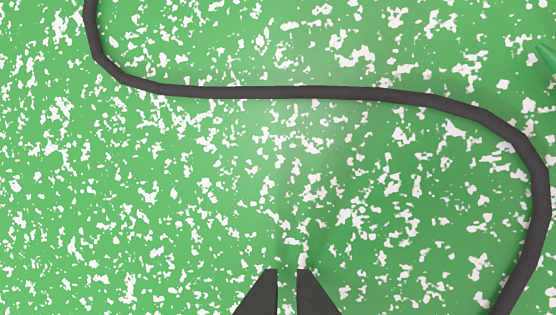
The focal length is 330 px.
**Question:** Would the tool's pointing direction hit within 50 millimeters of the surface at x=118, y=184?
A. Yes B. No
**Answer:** B

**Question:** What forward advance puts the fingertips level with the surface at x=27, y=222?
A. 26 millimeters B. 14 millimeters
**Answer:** A

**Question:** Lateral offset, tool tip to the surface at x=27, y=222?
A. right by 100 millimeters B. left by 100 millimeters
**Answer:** B

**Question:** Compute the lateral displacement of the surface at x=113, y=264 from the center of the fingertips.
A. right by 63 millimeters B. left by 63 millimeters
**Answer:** B

